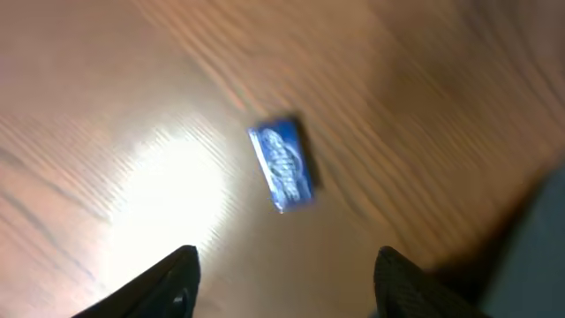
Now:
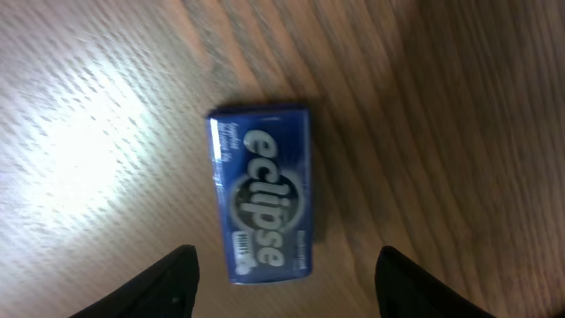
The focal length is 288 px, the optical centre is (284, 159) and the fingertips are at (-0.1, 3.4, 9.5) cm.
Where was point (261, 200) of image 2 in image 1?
[280, 162]
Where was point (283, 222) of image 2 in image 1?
[293, 172]
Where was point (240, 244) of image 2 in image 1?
[274, 183]
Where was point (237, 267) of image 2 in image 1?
[275, 195]
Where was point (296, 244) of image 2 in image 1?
[302, 183]
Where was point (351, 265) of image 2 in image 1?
[344, 201]
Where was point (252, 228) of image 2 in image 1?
[279, 176]
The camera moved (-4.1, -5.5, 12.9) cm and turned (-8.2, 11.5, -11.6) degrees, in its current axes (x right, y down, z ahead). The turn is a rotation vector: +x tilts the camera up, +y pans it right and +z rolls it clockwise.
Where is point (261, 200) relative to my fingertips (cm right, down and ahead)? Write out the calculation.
Match in image 1: (280, 162)
Lens distortion: small
Corrected for the turn = (280, 162) rotated by (8.2, -11.5, 11.6) degrees = (225, 113)
Disparity in y = 113 − 200 = -87 px
Pixels from centre = 113 − 159 = -46 px
Depth = (focal length × move down − pixels from centre × move ahead) / disparity = (288 × (-5.5) − (-46) × 12.9) / (-87) = (-1584 − (-593.4)) / (-87) = -990.6 / (-87) = 11.4 cm
Right of the camera = (x − centre x) × depth / focal length = (261 − 284) × 11.4 / 288 = -0.9 cm
Down from the camera = (y − centre y) × depth / focal length = (200 − 159) × 11.4 / 288 = 1.6 cm
From the fingertips = (right, down, depth) − fingertips = (-0.9, 1.6, 11.4) − (-0.1, 3.4, 9.5) = (-0.8, -1.8, 1.9) cm
Between the fingers? no
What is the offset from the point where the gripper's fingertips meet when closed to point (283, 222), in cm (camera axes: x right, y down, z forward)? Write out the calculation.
Match in image 1: (293, 172)
Lens distortion: small
Corrected for the turn = (293, 172) rotated by (8.2, -11.5, 11.6) degrees = (236, 126)
Disparity in y = 126 − 222 = -96 px
Pixels from centre = 126 − 159 = -33 px
Depth = (focal length × move down − pixels from centre × move ahead) / disparity = (288 × (-5.5) − (-33) × 12.9) / (-96) = (-1584 − (-425.7)) / (-96) = -1158.3 / (-96) = 12.1 cm
Right of the camera = (x − centre x) × depth / focal length = (283 − 284) × 12.1 / 288 = 0.0 cm
Down from the camera = (y − centre y) × depth / focal length = (222 − 159) × 12.1 / 288 = 2.6 cm
From the fingertips = (right, down, depth) − fingertips = (0.0, 2.6, 12.1) − (-0.1, 3.4, 9.5) = (0.1, -0.8, 2.6) cm
Between the fingers? no
